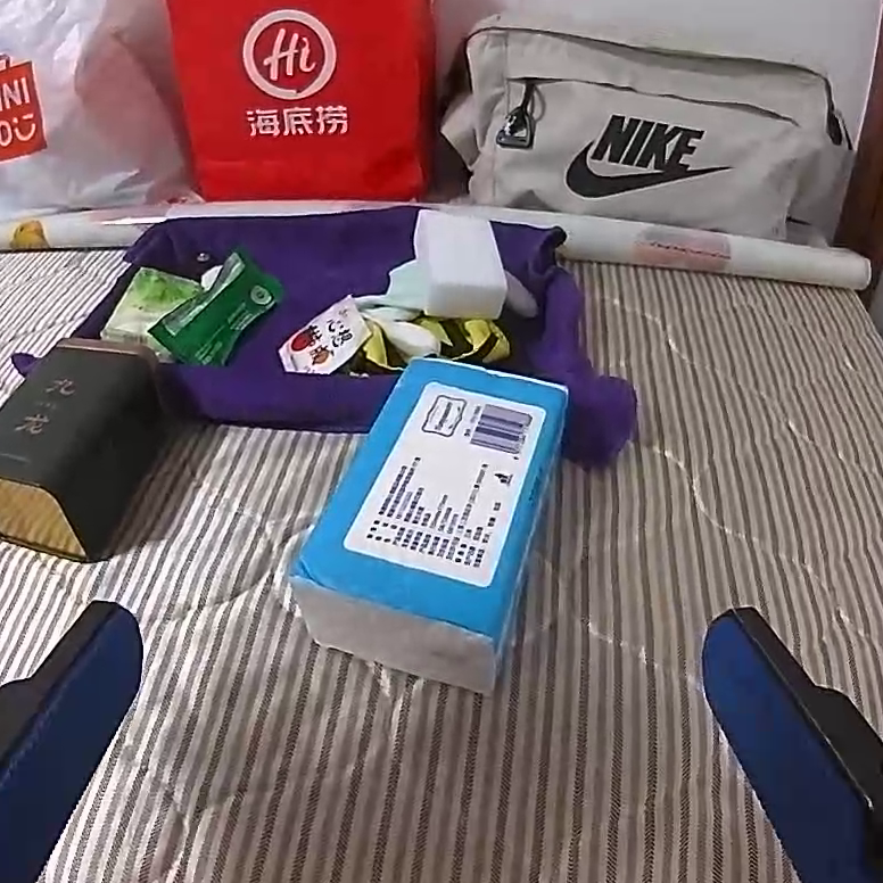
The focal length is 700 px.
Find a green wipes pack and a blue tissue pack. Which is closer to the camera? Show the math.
Green wipes pack: at (217, 318), depth ≈ 47.9 cm
Blue tissue pack: at (439, 517), depth ≈ 30.2 cm
Comparison: 30.2 < 47.9
Closer to the camera: blue tissue pack
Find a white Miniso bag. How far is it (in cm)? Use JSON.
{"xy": [47, 73], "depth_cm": 51.5}
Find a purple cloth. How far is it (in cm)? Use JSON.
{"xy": [320, 397], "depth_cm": 41.2}
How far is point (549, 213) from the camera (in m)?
0.57
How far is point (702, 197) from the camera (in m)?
0.55
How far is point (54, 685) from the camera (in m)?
0.08
